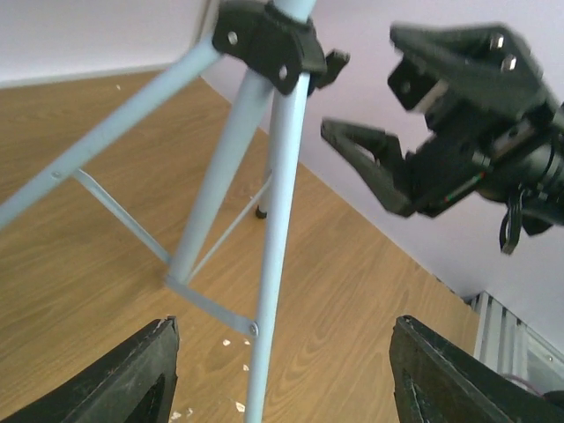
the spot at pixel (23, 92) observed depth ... 44.9 cm
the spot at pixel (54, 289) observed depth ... 31.2 cm
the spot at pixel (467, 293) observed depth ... 63.4 cm
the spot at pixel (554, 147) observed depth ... 21.5 cm
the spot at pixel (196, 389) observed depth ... 31.0 cm
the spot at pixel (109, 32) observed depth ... 52.9 cm
